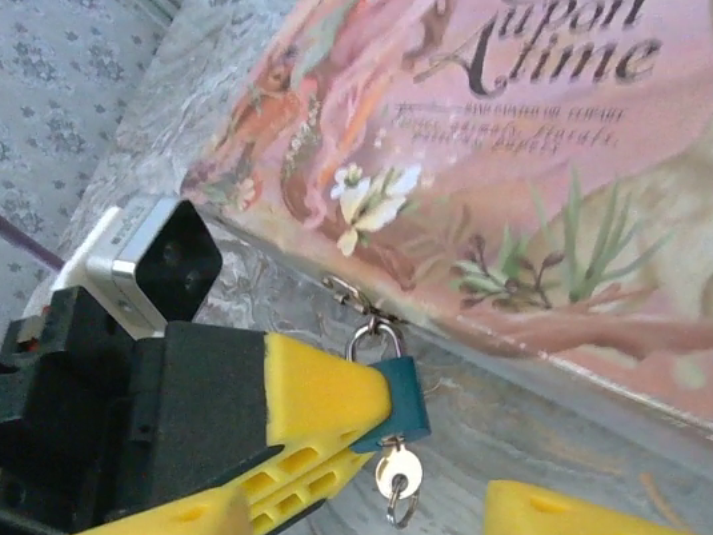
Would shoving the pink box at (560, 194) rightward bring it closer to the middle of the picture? No.
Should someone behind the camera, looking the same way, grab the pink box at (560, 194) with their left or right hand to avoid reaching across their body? Right.
